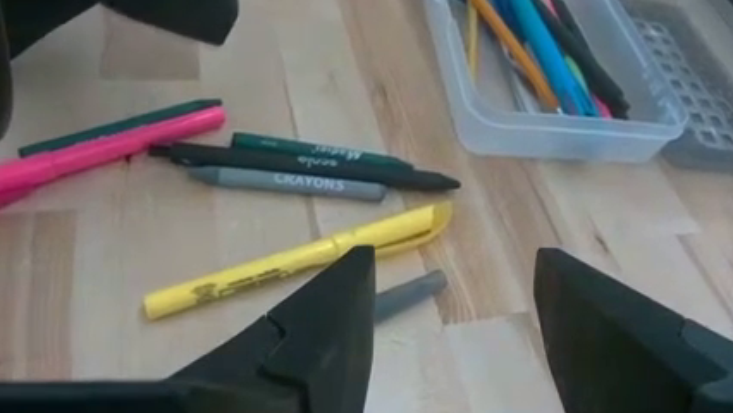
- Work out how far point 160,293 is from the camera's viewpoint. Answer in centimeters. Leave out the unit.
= 21.3
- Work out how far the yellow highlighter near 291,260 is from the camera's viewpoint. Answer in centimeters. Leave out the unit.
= 23.2
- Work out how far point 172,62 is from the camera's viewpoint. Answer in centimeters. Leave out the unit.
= 29.1
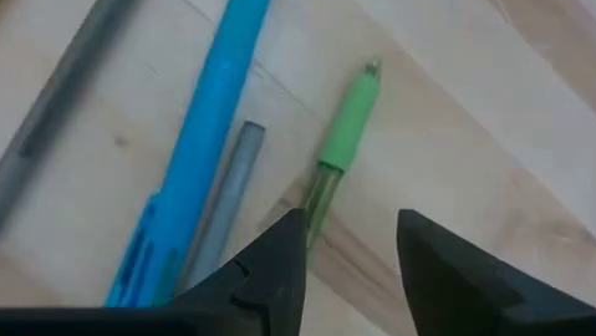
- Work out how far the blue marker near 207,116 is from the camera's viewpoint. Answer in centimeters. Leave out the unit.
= 12.5
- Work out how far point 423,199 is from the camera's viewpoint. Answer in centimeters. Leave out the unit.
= 15.1
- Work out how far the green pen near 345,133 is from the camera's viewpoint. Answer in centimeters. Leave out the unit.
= 14.2
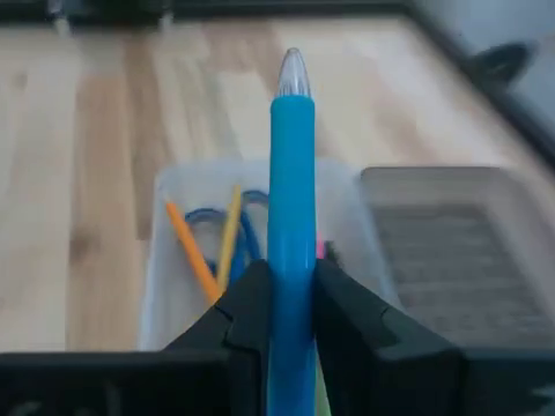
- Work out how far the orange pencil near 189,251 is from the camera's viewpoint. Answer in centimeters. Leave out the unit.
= 21.3
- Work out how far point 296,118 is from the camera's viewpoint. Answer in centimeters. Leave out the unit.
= 10.7
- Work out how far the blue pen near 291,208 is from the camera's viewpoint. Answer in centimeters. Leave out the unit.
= 10.2
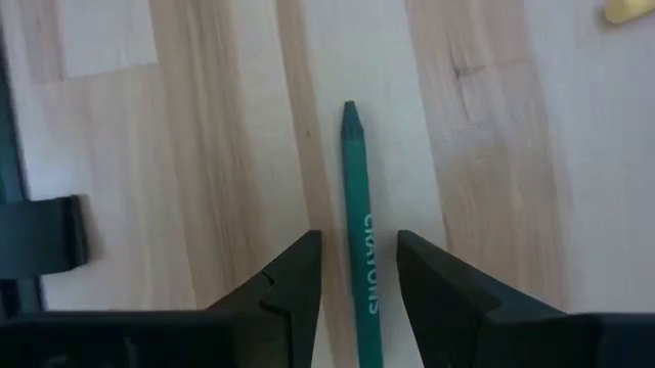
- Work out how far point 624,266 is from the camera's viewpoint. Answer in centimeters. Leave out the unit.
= 10.8
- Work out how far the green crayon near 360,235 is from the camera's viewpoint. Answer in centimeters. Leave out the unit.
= 10.8
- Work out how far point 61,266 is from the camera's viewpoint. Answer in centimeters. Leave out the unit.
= 11.2
